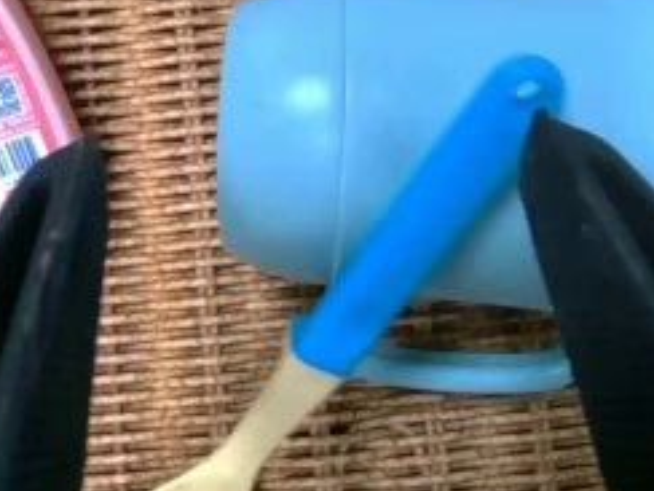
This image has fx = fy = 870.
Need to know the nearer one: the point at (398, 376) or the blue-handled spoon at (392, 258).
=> the blue-handled spoon at (392, 258)
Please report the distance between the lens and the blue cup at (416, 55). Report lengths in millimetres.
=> about 172 mm
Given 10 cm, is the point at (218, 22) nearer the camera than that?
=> no
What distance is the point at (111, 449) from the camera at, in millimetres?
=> about 236 mm
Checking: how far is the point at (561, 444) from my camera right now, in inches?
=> about 9.6 in
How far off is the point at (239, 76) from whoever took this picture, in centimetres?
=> about 17.7 cm
